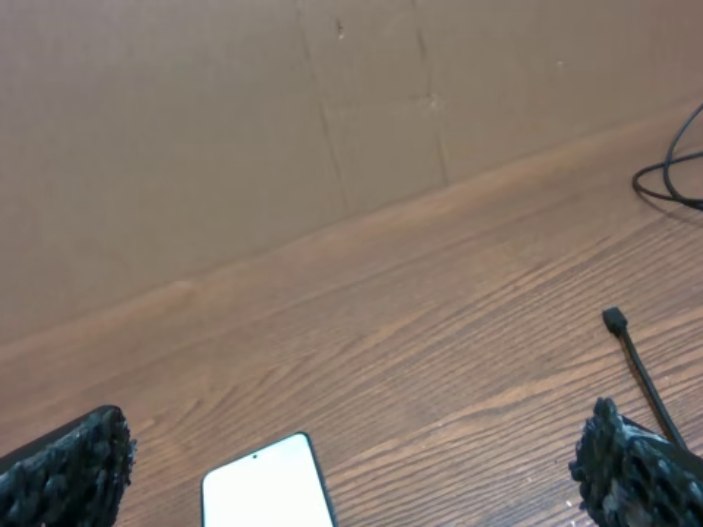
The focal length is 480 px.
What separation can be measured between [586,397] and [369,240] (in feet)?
1.066

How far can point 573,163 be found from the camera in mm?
621

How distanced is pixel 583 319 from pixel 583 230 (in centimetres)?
14.5

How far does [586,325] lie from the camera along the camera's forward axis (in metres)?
0.352

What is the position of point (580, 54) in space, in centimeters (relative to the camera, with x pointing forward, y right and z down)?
(65.3, 32.0, -29.1)

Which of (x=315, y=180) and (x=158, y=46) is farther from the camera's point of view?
(x=315, y=180)

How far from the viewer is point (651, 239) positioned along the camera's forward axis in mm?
428

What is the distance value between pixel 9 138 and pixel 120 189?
11.7cm

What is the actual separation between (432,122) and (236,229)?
293 mm

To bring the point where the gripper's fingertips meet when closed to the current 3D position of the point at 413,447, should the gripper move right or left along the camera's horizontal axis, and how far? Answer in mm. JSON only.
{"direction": "right", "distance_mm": 38}

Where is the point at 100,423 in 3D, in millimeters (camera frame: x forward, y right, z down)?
(87, -46, 29)

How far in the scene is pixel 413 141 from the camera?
0.633m

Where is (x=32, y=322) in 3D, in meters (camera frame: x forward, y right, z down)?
(0.586, -0.389, 0.073)

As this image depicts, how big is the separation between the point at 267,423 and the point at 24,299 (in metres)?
0.403

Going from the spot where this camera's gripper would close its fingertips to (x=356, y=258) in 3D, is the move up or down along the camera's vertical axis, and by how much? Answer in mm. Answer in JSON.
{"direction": "up", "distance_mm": 40}

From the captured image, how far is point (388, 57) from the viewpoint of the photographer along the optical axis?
1.923ft

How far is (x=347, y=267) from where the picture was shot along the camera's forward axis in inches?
20.83

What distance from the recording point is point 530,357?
1.115 feet

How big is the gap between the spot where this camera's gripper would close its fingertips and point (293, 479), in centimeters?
22.5

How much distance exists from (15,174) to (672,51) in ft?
2.917

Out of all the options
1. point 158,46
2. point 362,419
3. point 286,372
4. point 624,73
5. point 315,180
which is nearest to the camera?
point 362,419

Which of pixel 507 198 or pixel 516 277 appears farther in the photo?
pixel 507 198

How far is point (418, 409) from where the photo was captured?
32.5cm

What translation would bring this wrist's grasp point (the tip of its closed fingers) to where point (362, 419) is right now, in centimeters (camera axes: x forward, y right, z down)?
(23.6, 0.6, 7.5)

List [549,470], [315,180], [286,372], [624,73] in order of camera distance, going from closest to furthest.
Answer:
[549,470] → [286,372] → [315,180] → [624,73]

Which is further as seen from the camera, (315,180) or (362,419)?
(315,180)

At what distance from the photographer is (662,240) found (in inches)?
16.56
